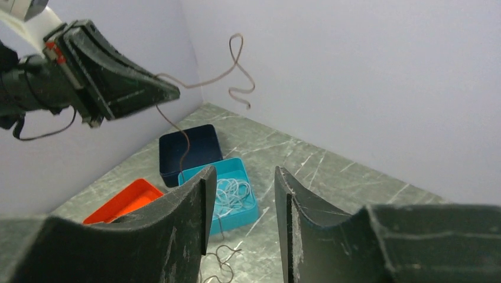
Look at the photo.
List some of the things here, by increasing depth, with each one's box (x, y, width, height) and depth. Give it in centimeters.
- white string: [214, 179, 39, 40], 70.6 cm
- orange plastic bin: [83, 179, 81, 45], 73.3 cm
- light blue plastic bin: [178, 157, 81, 78], 76.3 cm
- dark blue plastic bin: [159, 124, 64, 63], 86.3 cm

